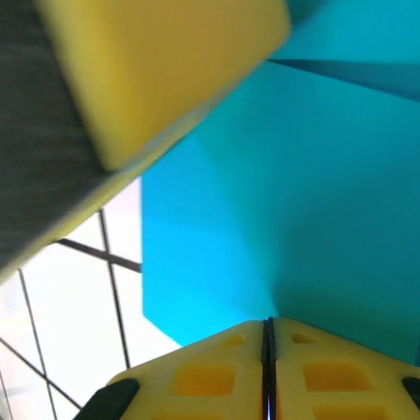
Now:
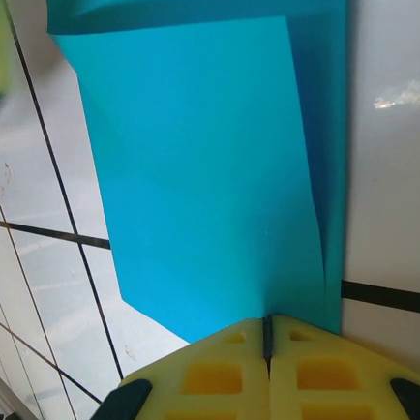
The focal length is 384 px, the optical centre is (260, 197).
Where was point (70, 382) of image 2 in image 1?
[58, 393]
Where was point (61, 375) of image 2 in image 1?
[49, 384]
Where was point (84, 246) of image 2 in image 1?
[114, 266]
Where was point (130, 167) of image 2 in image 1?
[205, 202]
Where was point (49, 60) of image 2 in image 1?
hidden
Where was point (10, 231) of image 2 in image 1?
hidden
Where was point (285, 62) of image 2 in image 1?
out of view
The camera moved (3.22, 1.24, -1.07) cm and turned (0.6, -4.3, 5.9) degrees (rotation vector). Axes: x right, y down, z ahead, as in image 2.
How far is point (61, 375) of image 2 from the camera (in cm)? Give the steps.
In image 1: (49, 384)
Lens distortion: small
Without the rotation = (49, 384) rotated by (-0.6, 4.3, -5.9) degrees = (104, 401)
Shift in x = 104 - 61 = 43 px
Pixels from centre = 104 - 260 = -156 px
Depth = (focal length * move right - pixels from centre * move ahead) / shift = (384 * 3.22 - (-156) * (-1.07)) / 43 = (1236.48 - 166.92) / 43 = 1069.56 / 43 = 24.9 cm
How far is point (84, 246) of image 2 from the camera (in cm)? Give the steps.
In image 1: (114, 266)
Lens distortion: small
Without the rotation = (114, 266) rotated by (-0.6, 4.3, -5.9) degrees = (154, 281)
Shift in x = 154 - 84 = 70 px
Pixels from centre = 154 - 260 = -106 px
Depth = (focal length * move right - pixels from centre * move ahead) / shift = (384 * 3.22 - (-106) * (-1.07)) / 70 = (1236.48 - 113.42) / 70 = 1123.06 / 70 = 16.0 cm
